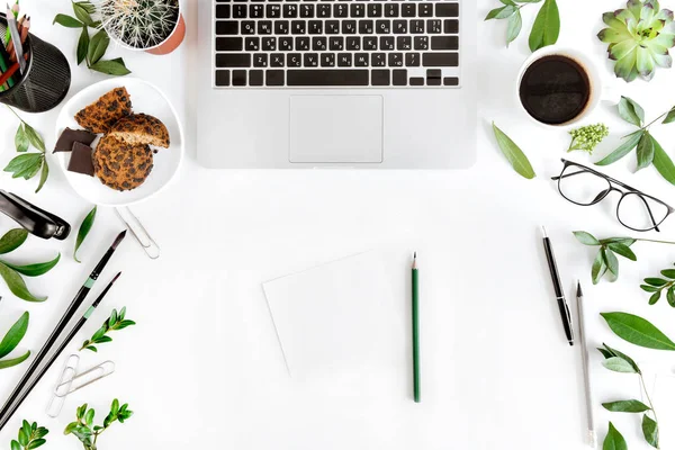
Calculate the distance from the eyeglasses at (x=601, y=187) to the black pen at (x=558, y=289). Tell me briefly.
They're about 5.1 in apart.
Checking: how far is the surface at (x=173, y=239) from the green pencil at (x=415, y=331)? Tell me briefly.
Best guess: 11.8 in.
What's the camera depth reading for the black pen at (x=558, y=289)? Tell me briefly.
Estimated at 26.8 in.
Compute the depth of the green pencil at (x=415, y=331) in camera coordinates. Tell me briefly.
It's 26.9 in away.
